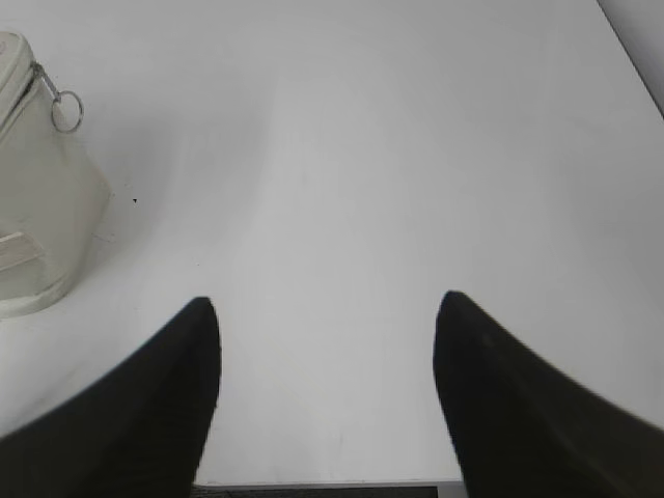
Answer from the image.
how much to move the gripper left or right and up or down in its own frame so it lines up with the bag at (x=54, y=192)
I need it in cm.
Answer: Left: 18.5 cm and down: 5.0 cm.
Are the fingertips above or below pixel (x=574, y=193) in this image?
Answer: Below.
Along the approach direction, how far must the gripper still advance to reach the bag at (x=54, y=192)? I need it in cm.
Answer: 23.9 cm.
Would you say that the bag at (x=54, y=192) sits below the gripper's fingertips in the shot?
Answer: No.
